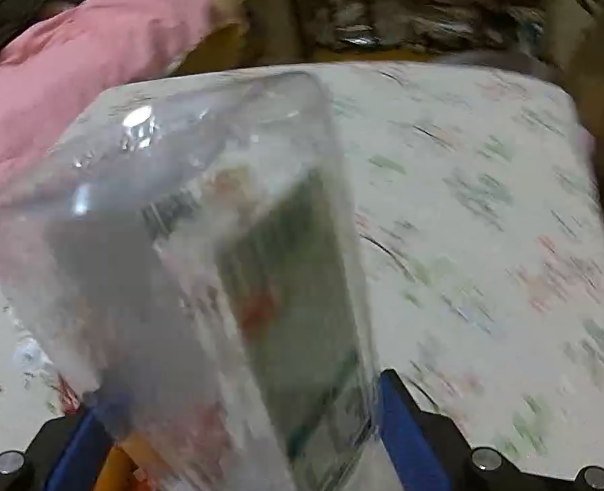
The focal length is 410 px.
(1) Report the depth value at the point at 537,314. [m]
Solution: The point at 537,314 sits 0.190 m from the camera.
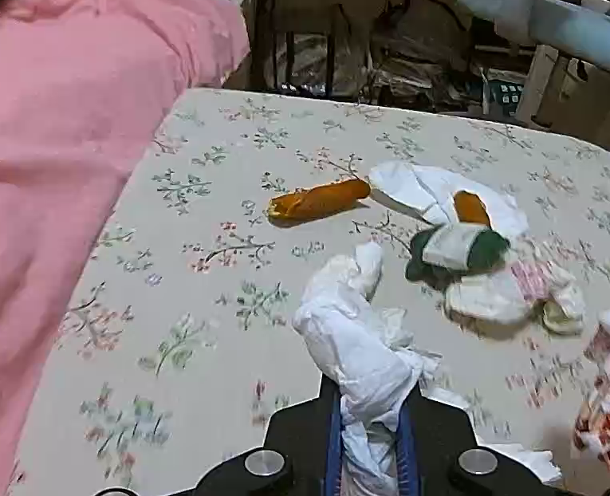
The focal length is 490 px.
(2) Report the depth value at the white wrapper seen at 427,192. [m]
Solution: The white wrapper seen at 427,192 sits 0.367 m from the camera.
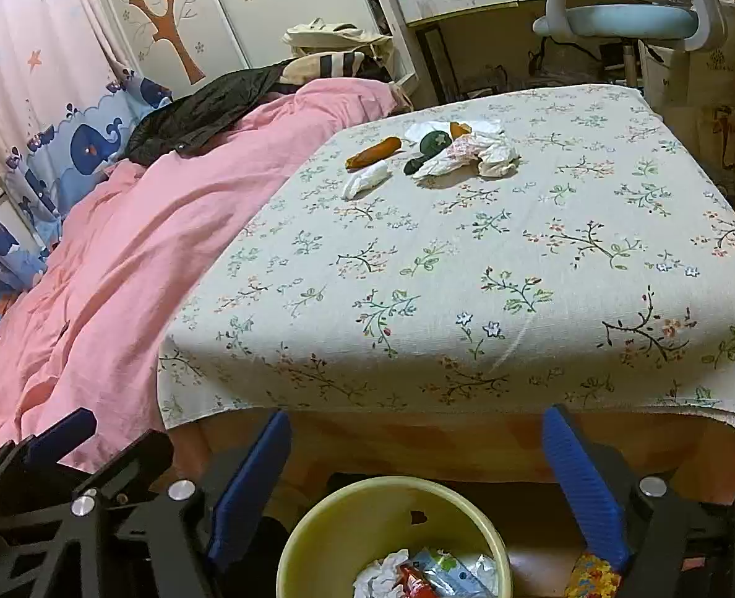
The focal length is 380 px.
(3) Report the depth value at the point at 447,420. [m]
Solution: The point at 447,420 sits 0.269 m from the camera.
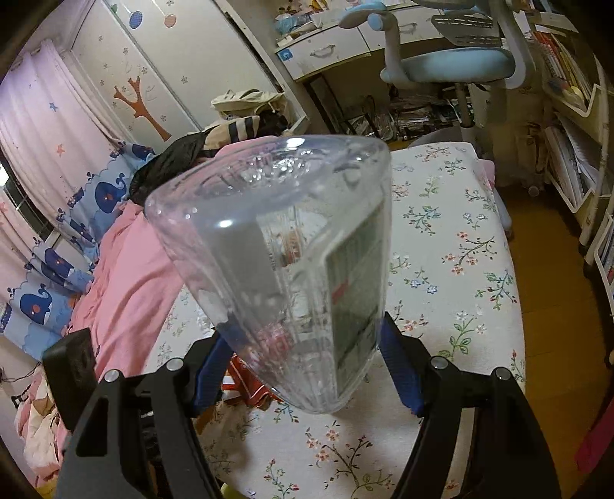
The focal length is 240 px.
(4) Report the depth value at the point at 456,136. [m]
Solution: The point at 456,136 sits 0.704 m from the camera.
